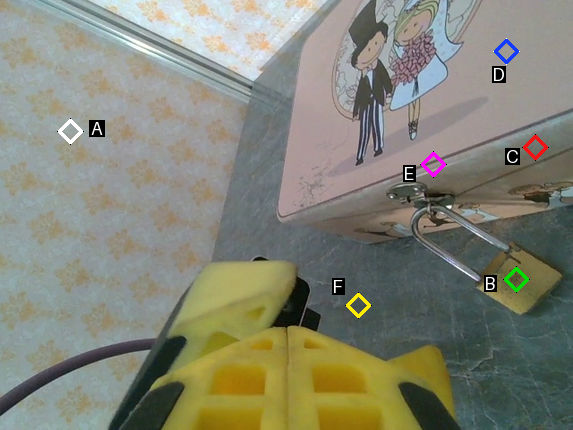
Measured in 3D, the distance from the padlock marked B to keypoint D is 11cm.
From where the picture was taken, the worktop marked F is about 29cm away.
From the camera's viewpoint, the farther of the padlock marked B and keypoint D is the padlock marked B.
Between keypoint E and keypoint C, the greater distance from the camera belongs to keypoint E.
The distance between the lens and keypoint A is 64cm.
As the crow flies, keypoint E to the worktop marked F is 17cm.
